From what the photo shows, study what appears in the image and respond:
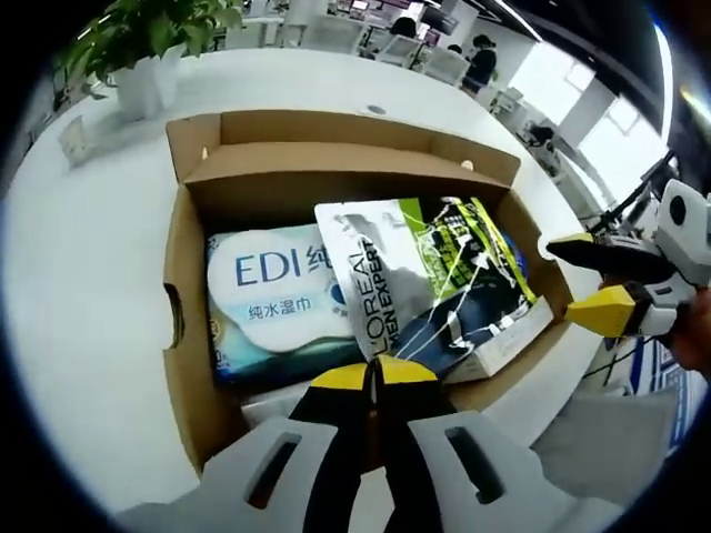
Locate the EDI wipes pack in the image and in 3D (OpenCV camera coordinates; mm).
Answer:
[268,294], at (-51, 19, 114)

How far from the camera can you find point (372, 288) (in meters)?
0.128

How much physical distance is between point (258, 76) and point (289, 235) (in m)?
0.520

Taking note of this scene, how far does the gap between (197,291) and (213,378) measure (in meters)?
0.047

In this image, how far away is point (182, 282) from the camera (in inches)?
3.37

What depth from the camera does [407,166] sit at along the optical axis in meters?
0.178

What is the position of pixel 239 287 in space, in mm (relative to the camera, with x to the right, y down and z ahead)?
(-67, 15, 111)

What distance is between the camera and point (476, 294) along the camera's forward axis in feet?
0.495

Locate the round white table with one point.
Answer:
[78, 255]

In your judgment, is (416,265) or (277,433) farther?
(416,265)

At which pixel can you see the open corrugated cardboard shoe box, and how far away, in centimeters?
(178, 279), 8.2 centimeters

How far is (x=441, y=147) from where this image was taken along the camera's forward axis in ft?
1.005

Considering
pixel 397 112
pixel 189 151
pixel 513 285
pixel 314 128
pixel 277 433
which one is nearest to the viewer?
pixel 277 433

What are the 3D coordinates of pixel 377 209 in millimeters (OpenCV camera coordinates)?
(7, -30, 143)

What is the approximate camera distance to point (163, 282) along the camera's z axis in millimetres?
73

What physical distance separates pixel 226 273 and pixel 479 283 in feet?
0.535

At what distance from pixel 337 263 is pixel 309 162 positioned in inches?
2.82

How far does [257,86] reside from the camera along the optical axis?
34.9 centimetres

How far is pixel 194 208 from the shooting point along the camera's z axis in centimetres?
11.1

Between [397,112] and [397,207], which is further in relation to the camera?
[397,112]
